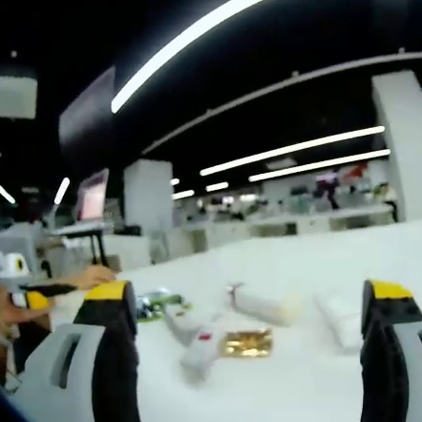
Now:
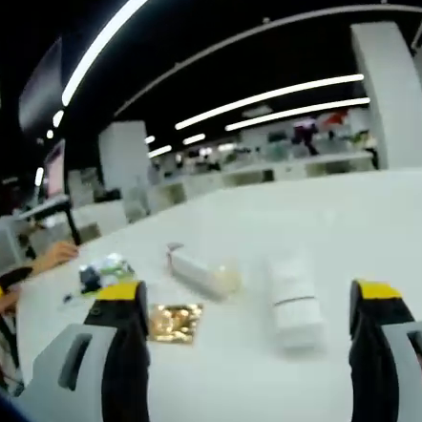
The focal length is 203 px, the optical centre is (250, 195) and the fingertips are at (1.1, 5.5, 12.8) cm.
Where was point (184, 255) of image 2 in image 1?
[250, 291]
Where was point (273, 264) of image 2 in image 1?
[325, 300]
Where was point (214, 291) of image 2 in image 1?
[280, 320]
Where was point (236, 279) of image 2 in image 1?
[297, 310]
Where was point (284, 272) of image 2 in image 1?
[337, 306]
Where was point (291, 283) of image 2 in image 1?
[344, 313]
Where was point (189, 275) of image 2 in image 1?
[256, 308]
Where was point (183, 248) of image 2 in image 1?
[246, 286]
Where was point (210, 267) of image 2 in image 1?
[278, 300]
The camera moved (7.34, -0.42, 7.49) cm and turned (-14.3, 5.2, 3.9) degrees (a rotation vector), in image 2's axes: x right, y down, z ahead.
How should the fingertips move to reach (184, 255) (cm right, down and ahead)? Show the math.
In image 1: (250, 291)
Lens distortion: too large to triangulate
Depth by eye ≈ 27.4 cm
Right of the camera ≈ -9.5 cm
Down from the camera ≈ 8.7 cm
Offset = (right, down, depth) - fingertips = (-9.5, 8.7, 27.4) - (1.1, 5.5, 12.8) = (-10.6, 3.2, 14.6) cm
Would closing now pinch that exact spot? no
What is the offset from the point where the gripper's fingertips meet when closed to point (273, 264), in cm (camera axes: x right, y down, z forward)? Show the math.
In image 1: (325, 300)
Lens distortion: too large to triangulate
Depth by eye ≈ 24.4 cm
Right of the camera ≈ 2.9 cm
Down from the camera ≈ 8.8 cm
Offset = (right, down, depth) - fingertips = (2.9, 8.8, 24.4) - (1.1, 5.5, 12.8) = (1.8, 3.3, 11.6) cm
Would closing now pinch that exact spot? no
